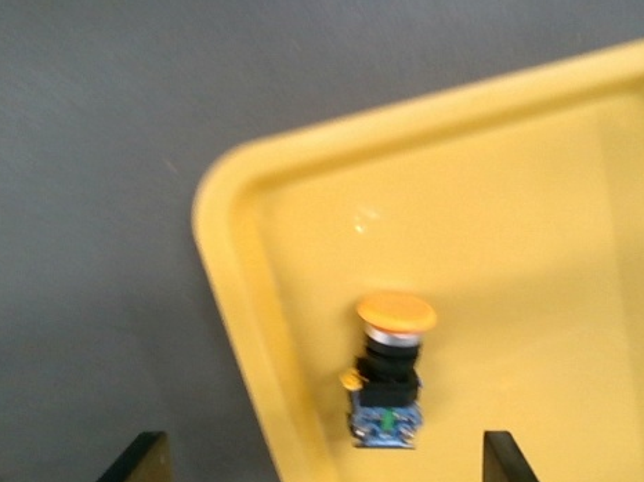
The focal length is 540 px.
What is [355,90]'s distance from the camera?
0.875ft

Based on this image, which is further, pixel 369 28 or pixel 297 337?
pixel 297 337

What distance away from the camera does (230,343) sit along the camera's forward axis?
0.288 metres

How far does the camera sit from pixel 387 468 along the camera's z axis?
1.001 ft

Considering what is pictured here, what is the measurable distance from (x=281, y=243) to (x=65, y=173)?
110 mm

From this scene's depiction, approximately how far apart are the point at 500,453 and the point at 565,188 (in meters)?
0.192

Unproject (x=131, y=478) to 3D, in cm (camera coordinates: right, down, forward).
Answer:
(-4.5, 5.6, 12.7)

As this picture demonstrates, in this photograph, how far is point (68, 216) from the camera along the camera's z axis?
27.1 centimetres

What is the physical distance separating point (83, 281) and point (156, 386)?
6.8 cm

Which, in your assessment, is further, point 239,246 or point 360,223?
point 360,223

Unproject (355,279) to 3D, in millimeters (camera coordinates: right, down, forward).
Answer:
(18, 21, 282)

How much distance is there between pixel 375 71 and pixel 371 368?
0.148 meters

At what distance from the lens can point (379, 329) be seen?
25.6 cm

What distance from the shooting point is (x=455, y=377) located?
0.972 feet

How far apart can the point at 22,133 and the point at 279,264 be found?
0.449 feet

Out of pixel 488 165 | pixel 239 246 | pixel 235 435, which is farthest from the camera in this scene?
pixel 235 435

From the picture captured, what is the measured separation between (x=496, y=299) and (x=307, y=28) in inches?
6.74

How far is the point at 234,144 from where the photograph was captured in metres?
0.268

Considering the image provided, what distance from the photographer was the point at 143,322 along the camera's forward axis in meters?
0.283

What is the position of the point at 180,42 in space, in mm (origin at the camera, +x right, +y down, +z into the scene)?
(-66, -93, 258)

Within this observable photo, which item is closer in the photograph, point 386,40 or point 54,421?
point 386,40

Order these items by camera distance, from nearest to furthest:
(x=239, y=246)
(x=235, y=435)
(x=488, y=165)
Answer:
(x=239, y=246) → (x=488, y=165) → (x=235, y=435)

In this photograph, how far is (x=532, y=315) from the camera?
29.2 centimetres
